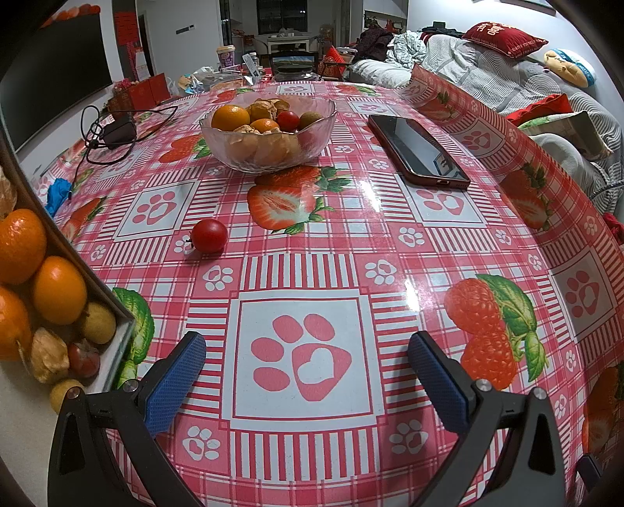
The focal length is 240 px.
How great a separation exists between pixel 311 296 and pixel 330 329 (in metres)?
0.02

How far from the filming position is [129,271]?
0.447 feet

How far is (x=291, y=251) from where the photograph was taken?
0.14m

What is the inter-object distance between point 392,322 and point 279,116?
0.20 m

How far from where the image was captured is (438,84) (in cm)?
29.1

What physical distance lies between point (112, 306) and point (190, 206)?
102mm

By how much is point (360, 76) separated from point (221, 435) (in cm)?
234.4

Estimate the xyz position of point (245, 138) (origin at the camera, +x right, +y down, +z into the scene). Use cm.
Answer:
(-4.5, -9.5, 15.6)

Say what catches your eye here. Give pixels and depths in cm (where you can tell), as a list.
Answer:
- bench [559,159]
- loose cherry tomato [210,236]: 13.2 cm

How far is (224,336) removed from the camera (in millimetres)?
112

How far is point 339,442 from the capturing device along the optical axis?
8.3 centimetres

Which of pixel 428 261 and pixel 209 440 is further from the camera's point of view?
pixel 428 261

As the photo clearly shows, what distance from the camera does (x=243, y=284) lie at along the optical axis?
130mm

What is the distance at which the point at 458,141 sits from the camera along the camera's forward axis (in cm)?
24.9

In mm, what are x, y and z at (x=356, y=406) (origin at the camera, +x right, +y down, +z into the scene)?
(22, 63, 93)

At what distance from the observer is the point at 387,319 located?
11.8 centimetres

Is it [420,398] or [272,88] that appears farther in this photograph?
[272,88]

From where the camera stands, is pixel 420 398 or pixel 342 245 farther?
pixel 342 245
